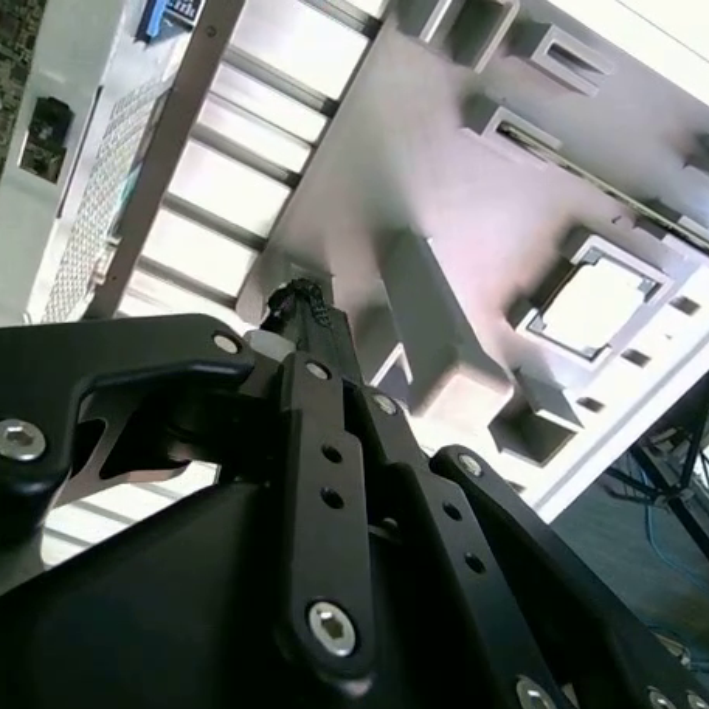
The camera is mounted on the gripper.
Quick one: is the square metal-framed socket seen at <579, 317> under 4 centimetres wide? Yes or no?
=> No.
